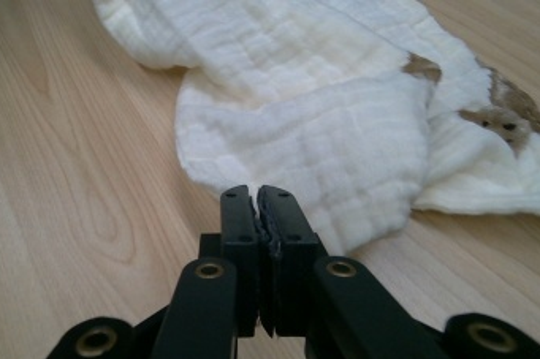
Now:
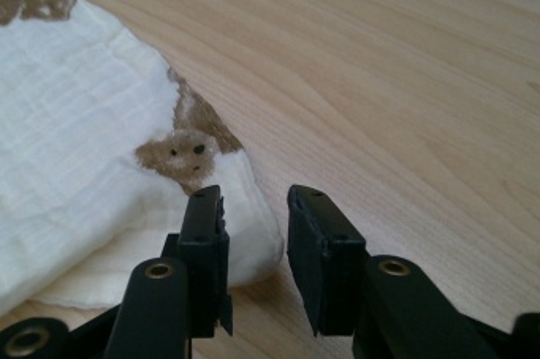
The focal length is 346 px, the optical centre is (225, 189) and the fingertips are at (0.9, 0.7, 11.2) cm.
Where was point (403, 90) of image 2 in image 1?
out of view
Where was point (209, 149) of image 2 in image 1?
[521, 129]
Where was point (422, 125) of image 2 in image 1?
out of view
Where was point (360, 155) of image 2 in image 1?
out of view
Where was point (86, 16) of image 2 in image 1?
[393, 1]
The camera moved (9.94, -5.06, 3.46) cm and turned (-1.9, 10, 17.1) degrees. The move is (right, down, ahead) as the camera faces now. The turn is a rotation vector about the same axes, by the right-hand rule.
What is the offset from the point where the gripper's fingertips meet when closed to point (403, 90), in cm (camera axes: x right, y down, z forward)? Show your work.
In image 1: out of view, so can't triangulate
Estimated depth ≈ 15.6 cm
Right of the camera = (x - centre x) × depth / focal length = (403 - 225) × 15.6 / 346 = 8.0 cm
Down from the camera = (y - centre y) × depth / focal length = (90 - 189) × 15.6 / 346 = -4.5 cm
From the fingertips = (right, down, depth) - fingertips = (8.0, -4.5, 15.6) - (0.9, 0.7, 11.2) = (7.1, -5.2, 4.4) cm
Would the fingertips close on that exact spot? no
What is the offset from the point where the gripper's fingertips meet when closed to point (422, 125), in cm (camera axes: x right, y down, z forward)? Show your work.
In image 1: out of view, so can't triangulate
Estimated depth ≈ 14.7 cm
Right of the camera = (x - centre x) × depth / focal length = (422 - 225) × 14.7 / 346 = 8.4 cm
Down from the camera = (y - centre y) × depth / focal length = (125 - 189) × 14.7 / 346 = -2.7 cm
From the fingertips = (right, down, depth) - fingertips = (8.4, -2.7, 14.7) - (0.9, 0.7, 11.2) = (7.5, -3.4, 3.5) cm
Would the fingertips close on that exact spot? no
